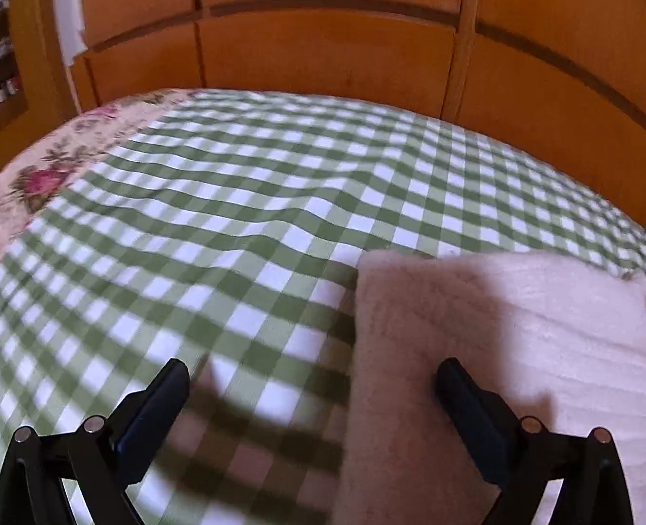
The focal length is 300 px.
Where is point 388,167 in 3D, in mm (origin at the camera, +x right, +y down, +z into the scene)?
(51, -74, 222)

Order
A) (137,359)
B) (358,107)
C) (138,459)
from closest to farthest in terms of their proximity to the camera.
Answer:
1. (138,459)
2. (137,359)
3. (358,107)

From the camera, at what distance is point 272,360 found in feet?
0.40

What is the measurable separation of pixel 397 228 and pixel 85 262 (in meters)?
0.21

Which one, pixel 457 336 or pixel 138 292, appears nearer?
pixel 457 336

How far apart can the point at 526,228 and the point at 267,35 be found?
39.9cm

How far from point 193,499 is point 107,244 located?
0.561 ft

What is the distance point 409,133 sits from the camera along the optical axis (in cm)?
26.2

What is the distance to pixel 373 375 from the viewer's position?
0.10 metres

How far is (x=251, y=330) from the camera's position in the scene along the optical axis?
12.9cm

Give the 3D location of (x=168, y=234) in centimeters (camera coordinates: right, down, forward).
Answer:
(-10.0, -2.0, 17.6)

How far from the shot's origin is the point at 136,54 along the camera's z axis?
1.301 feet

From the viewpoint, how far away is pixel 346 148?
0.779 feet

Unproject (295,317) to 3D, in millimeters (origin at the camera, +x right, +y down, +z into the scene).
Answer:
(-13, 26, 136)

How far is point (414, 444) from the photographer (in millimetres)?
90

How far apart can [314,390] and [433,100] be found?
1.208ft

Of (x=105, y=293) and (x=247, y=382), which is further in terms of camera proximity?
(x=105, y=293)

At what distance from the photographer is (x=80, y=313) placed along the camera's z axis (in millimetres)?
129

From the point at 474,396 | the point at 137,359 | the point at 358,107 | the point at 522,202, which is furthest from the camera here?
the point at 358,107

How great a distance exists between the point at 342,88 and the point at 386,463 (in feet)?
1.35

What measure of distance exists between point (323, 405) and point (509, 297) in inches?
4.28

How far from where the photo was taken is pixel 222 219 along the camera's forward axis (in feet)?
0.61

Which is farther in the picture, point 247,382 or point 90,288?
point 90,288
